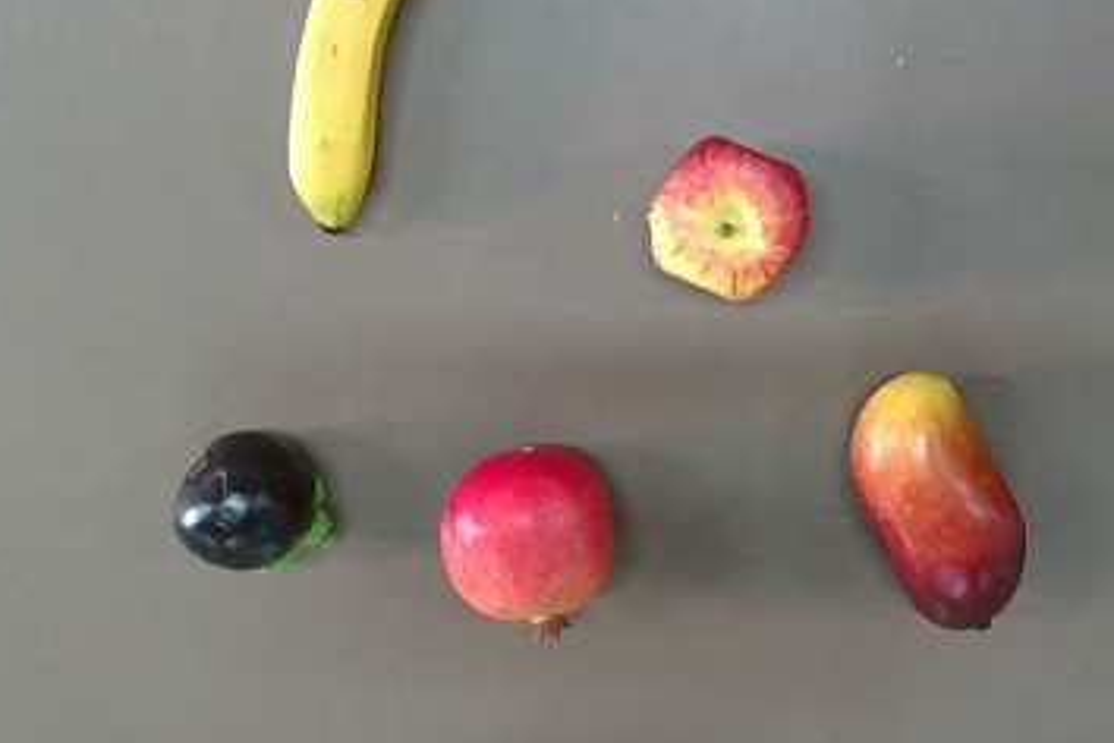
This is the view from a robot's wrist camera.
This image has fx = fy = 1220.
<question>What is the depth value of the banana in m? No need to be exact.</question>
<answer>I'd estimate 0.51 m.</answer>
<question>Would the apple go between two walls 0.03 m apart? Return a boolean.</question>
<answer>False</answer>
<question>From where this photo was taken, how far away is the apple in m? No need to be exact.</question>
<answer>It's roughly 0.50 m from the lens.</answer>
